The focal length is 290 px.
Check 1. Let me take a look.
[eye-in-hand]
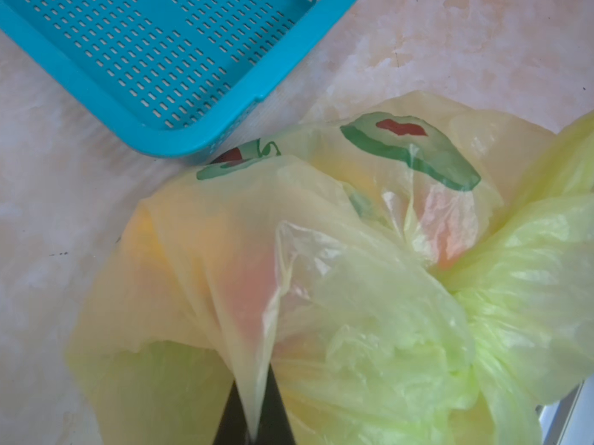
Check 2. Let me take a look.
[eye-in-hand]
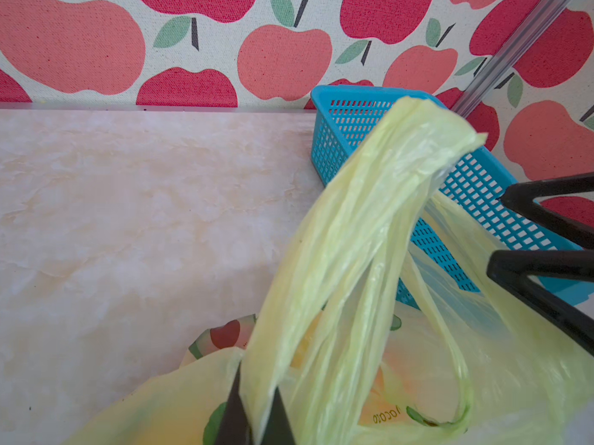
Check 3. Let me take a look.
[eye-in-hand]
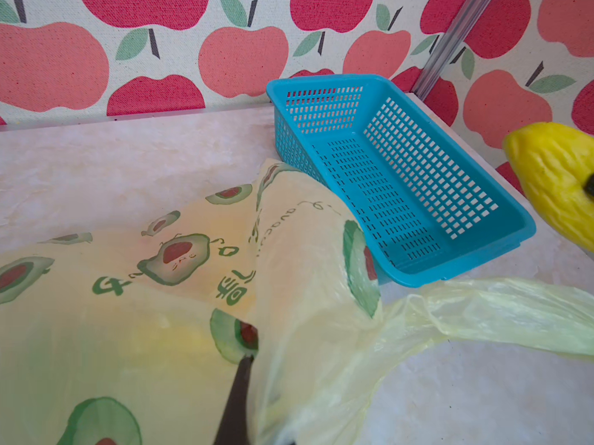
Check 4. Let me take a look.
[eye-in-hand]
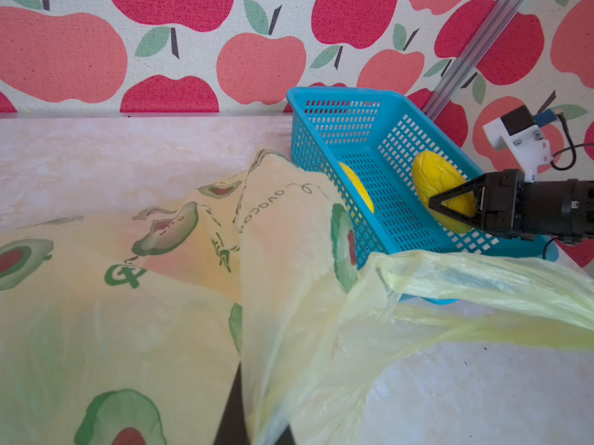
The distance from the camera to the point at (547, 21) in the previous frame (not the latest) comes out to 24.2 inches.
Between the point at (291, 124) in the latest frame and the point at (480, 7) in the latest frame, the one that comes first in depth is the point at (291, 124) in the latest frame.
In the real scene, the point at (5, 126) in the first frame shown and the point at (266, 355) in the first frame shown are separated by 11.7 inches, point to point.
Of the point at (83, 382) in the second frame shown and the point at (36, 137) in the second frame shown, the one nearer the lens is the point at (83, 382) in the second frame shown.
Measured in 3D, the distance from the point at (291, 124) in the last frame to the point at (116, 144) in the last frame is 12.9 inches.
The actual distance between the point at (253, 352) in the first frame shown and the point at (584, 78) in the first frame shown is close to 17.0 inches.
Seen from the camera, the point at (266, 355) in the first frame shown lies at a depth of 3.4 inches.
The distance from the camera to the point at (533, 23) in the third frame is 24.8 inches.
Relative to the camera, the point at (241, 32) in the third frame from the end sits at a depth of 17.3 inches.
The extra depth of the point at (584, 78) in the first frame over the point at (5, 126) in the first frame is 5.0 inches.
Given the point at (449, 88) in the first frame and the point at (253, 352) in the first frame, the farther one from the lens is the point at (449, 88) in the first frame.
